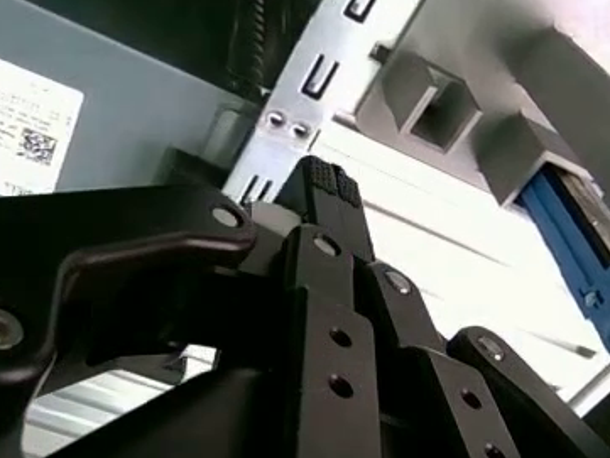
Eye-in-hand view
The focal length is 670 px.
What is the distance between the camera and point (289, 441) in cm? Round it. Don't use digits.
=> Seven centimetres
What is the distance between the camera and point (507, 354) in cm? Round it. Don't use digits.
=> Twelve centimetres
What is the distance between the camera and point (560, 259) in cm? Round it. Don't use digits.
=> Thirty centimetres
What is the distance between the camera and point (387, 286) in cm? Round it. Don't use digits.
=> Twelve centimetres
What is the distance between the camera and point (370, 220) in cm? Round it. Don't use digits.
=> Forty centimetres
What is the distance between the camera and point (164, 164) in cm? Round it. Don't use digits.
=> Twenty centimetres
